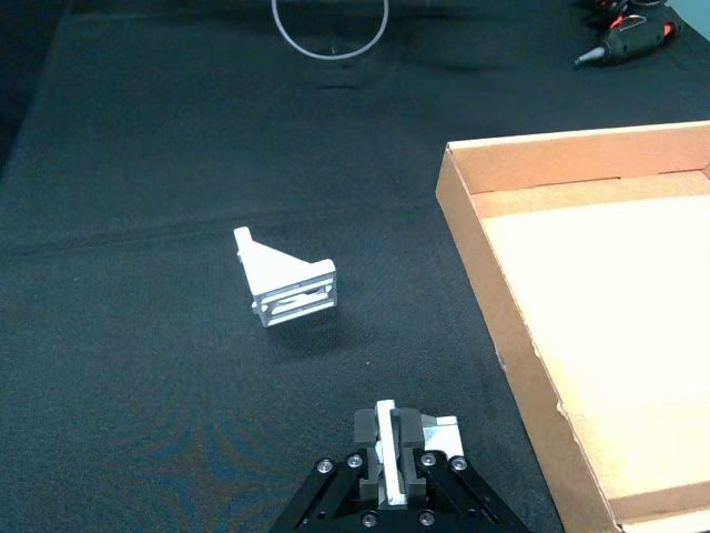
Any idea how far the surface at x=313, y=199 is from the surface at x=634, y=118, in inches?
10.5
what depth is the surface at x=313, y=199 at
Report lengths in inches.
10.8
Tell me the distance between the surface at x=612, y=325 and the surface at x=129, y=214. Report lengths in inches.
11.1
